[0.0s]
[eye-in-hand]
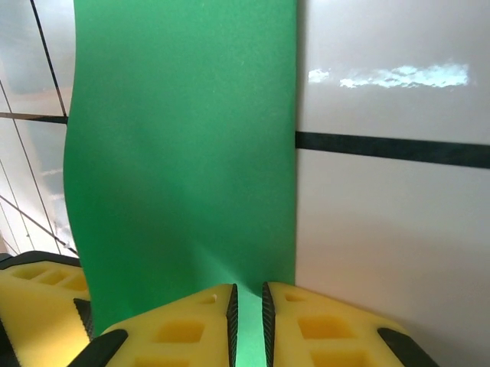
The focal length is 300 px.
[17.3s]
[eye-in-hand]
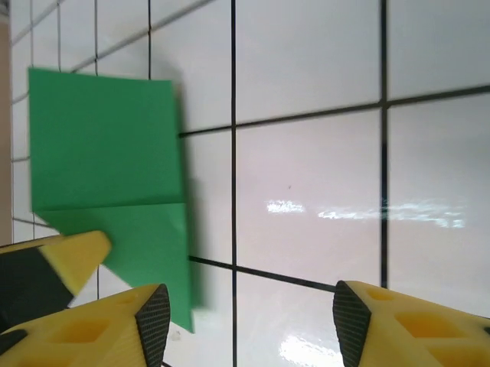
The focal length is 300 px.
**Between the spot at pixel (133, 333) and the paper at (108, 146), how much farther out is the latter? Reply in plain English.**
Around 15.5 cm, I think.

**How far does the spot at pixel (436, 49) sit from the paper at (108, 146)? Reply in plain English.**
The distance is about 21.0 cm.

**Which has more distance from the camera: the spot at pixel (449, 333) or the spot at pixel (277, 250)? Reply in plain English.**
Probably the spot at pixel (277, 250).

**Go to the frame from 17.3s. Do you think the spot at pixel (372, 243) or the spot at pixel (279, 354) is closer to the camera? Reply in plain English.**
I'd say the spot at pixel (372, 243).

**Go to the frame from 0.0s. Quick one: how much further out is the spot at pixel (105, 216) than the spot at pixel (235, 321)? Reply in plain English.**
About 3.7 cm.

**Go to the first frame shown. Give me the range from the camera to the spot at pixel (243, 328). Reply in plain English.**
Its depth is about 10.4 cm.

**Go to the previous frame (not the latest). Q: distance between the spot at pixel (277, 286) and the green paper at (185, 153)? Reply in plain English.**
Around 4.8 cm.

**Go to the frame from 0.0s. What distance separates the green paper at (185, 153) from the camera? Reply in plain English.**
Depth: 9.3 cm.

